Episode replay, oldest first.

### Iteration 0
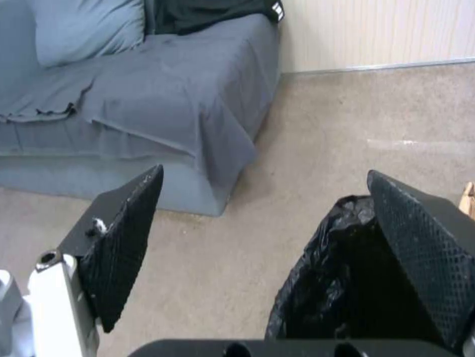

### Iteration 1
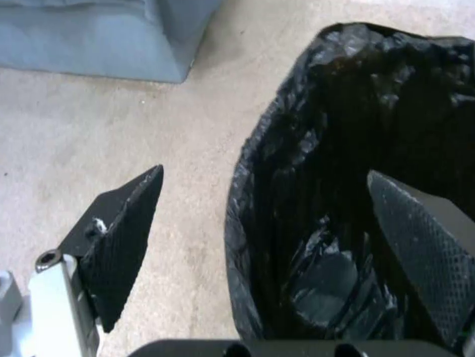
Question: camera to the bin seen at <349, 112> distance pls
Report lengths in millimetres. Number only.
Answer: 240

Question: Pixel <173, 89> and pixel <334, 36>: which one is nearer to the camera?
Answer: pixel <334, 36>

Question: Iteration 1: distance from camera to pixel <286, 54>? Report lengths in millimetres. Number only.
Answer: 626

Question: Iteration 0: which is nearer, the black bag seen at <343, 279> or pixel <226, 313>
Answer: black bag seen at <343, 279>

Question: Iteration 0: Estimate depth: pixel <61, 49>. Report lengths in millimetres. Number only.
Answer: 1126

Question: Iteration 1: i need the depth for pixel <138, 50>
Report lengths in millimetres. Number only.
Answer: 595

